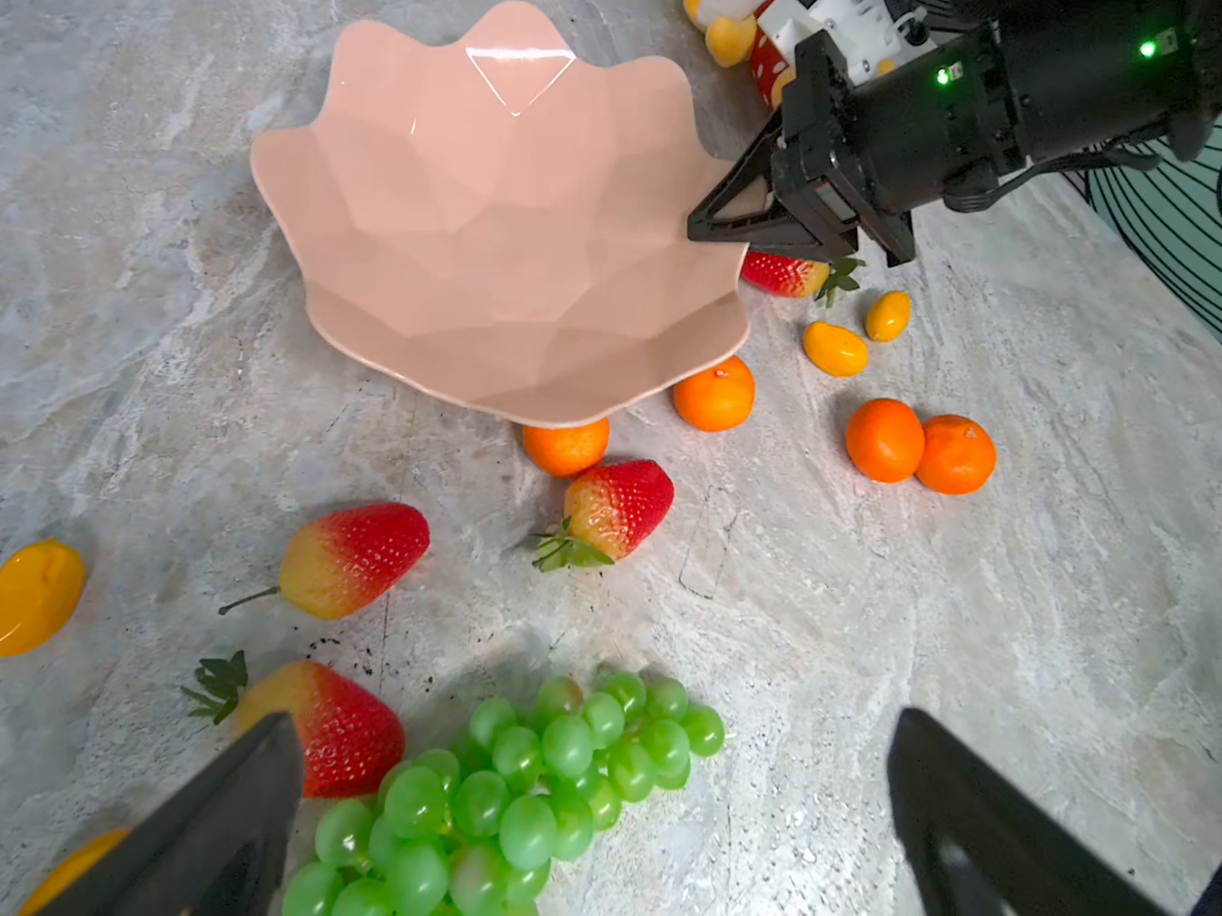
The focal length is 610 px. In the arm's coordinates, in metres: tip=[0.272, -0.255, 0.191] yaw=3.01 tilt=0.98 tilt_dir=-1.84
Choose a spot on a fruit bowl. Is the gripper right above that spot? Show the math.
Fruit bowl: at (491, 223)
Spot straight below the gripper: (509, 745)
Error right in the image ≈ -0.024 m
Error up in the image ≈ 0.255 m
Image right, in the arm's axes = (cos(yaw), sin(yaw)) = (cos(3.01), sin(3.01)) = (-0.991, 0.131)
Image up, in the arm's axes = (-sin(yaw), cos(yaw)) = (-0.131, -0.991)
Move = error right × image right + error up × image up = -0.024 × (-0.991, 0.131) + 0.255 × (-0.131, -0.991) = (-0.010, -0.256) m
New position = tip + move = (0.272, -0.255) + (-0.010, -0.256) = (0.262, -0.511) m
Length of the move = √((-0.010)² + (-0.256)²) = 0.256 m
Lined up (within 0.02 m)? 0.256 ≥ 0.02, so no
